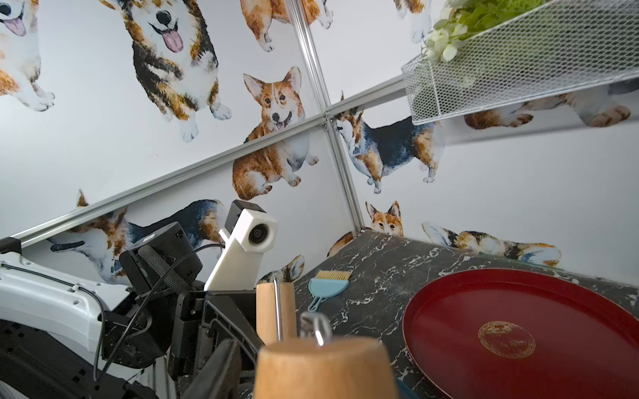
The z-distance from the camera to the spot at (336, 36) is 78.3 cm.
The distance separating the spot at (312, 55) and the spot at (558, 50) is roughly 65.3 cm.
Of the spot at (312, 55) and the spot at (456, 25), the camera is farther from the spot at (312, 55).
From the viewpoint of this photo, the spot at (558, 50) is 37.6 cm away.
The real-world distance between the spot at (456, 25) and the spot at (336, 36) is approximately 46.4 cm.
